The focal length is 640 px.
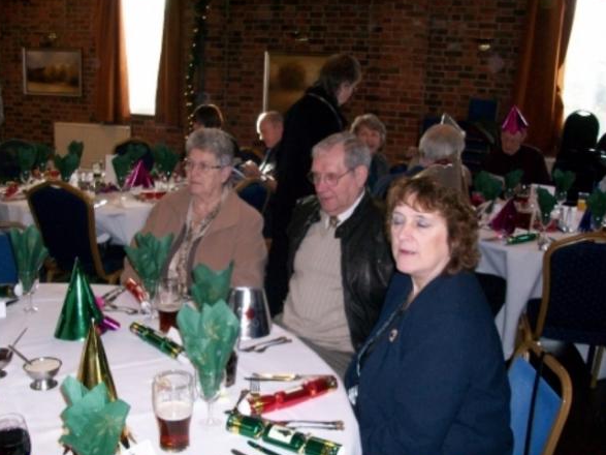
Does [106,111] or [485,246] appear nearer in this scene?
[485,246]

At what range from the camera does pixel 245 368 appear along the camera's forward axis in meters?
1.76

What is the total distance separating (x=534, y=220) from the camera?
3907 millimetres

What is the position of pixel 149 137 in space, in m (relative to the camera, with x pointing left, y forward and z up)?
(1.94, 8.10, 1.14)

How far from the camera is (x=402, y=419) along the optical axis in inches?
60.1

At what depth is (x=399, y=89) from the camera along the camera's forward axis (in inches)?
259

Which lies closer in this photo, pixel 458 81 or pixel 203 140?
pixel 203 140

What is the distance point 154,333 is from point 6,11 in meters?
8.26

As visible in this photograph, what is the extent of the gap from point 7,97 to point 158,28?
8.07ft

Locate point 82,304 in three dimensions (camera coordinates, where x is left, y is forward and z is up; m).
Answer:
(0.65, 1.91, -0.23)

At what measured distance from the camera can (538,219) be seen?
3.85 meters

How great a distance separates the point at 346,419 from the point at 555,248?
1.79 m

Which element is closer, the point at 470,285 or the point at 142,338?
the point at 470,285

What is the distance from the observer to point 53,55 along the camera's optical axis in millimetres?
8501

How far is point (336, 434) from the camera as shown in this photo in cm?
147

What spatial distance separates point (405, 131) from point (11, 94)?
554cm

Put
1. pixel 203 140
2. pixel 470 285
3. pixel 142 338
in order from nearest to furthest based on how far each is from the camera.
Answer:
pixel 470 285 → pixel 142 338 → pixel 203 140

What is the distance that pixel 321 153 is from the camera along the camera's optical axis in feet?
8.10

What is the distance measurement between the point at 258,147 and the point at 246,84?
0.75 metres

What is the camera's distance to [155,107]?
7.98 meters

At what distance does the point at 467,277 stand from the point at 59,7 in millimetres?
8201

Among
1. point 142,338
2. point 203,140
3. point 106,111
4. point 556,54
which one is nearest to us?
point 142,338

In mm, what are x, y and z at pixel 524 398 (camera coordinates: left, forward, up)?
(-587, 1709, -452)
